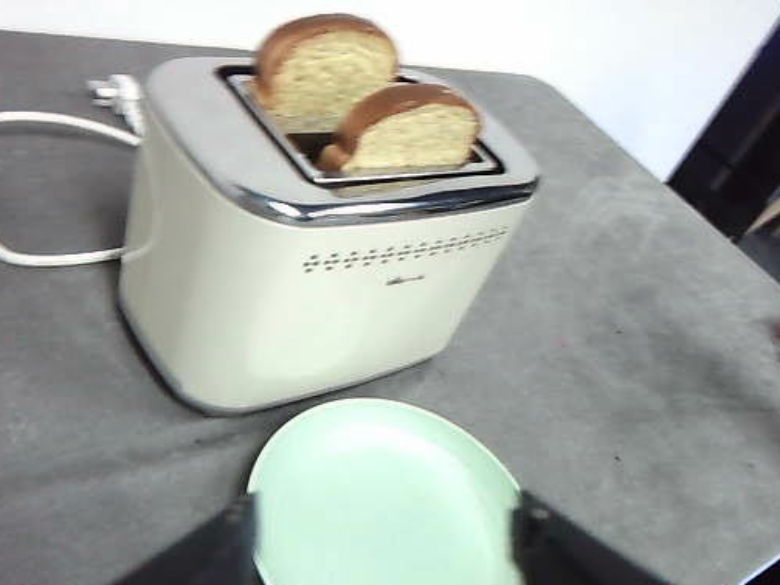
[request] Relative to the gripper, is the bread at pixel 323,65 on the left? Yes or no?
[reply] Yes
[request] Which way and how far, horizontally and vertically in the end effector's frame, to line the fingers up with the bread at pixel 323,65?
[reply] 1.5 in to the left / 3.8 in up
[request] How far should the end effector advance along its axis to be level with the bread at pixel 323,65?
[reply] 13.8 in
